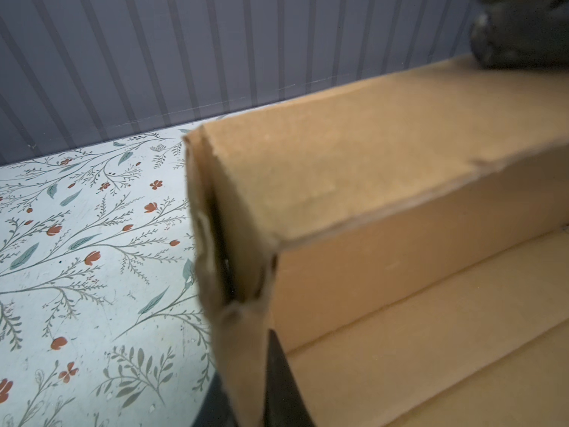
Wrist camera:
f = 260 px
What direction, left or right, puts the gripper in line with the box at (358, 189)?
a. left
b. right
b
